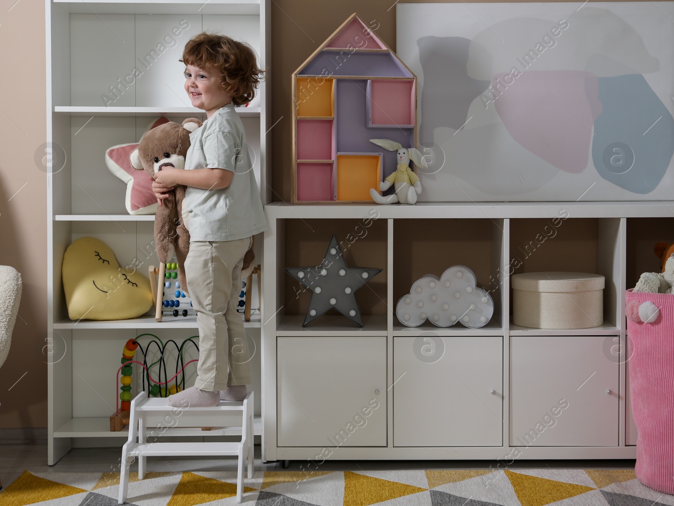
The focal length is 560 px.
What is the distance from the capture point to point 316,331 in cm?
181

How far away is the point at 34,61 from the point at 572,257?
2117 millimetres

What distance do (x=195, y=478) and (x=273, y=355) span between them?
0.46 meters

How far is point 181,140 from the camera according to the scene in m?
1.75

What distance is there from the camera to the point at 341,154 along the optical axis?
1890mm

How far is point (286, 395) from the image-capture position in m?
1.81

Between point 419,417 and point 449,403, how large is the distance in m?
0.11

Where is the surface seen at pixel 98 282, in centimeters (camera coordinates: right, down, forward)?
(-82, 10, 192)

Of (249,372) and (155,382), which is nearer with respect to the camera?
(249,372)

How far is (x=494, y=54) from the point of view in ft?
6.65

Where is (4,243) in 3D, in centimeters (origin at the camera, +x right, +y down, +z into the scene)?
(-125, -4, 208)

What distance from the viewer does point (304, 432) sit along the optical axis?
1811 millimetres

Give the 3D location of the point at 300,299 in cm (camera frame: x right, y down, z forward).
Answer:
(-14, 18, 210)

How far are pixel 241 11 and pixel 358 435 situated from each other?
4.94 feet

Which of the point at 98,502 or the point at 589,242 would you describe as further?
the point at 589,242

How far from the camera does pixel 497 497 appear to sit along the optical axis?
1632 millimetres

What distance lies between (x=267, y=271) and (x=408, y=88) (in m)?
0.80

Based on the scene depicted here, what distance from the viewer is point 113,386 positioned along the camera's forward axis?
210 centimetres

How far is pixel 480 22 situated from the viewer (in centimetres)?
203

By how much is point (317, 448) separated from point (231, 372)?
1.23ft
